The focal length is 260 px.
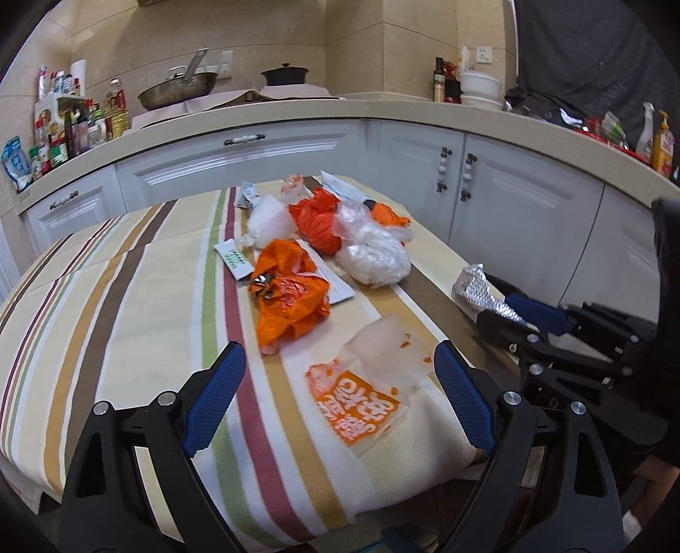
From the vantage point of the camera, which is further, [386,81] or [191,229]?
[386,81]

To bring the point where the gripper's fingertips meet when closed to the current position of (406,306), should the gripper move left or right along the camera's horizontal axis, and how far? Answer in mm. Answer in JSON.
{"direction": "right", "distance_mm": 49}

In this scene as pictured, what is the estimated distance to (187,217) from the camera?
35.0cm

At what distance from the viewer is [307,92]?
0.747 meters

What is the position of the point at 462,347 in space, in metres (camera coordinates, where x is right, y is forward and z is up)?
(0.081, 0.157, -0.048)

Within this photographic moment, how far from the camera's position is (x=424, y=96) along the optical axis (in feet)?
2.876

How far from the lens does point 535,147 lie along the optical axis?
336 millimetres

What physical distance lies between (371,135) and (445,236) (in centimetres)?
42.1

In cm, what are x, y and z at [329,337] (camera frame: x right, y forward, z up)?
(-0.8, 16.8, -4.0)

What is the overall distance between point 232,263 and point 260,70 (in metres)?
1.212

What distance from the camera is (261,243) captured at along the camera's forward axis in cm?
25.2

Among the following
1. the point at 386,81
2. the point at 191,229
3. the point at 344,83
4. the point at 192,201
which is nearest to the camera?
the point at 191,229

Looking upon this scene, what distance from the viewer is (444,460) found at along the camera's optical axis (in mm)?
97

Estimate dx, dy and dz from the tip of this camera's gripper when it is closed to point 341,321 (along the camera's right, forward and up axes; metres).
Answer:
(0.000, 0.049, 0.003)

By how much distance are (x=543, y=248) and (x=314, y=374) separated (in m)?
0.516

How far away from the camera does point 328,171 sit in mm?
813

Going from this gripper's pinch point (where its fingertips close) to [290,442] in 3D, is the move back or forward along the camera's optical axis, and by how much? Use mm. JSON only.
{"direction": "back", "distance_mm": 22}

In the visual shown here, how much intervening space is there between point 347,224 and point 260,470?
0.599 feet

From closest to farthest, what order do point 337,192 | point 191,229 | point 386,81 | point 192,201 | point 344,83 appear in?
point 191,229, point 337,192, point 192,201, point 386,81, point 344,83

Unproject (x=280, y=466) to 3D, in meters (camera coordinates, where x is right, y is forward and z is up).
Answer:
(-0.028, 0.097, -0.090)

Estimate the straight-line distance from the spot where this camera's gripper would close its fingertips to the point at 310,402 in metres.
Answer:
0.037

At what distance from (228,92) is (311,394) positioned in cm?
83.8

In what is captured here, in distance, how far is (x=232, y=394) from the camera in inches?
3.86

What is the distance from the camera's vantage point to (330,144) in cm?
76.4

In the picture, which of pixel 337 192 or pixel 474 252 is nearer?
pixel 337 192

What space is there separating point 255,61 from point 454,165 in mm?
1051

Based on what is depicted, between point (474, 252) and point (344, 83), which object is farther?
point (344, 83)
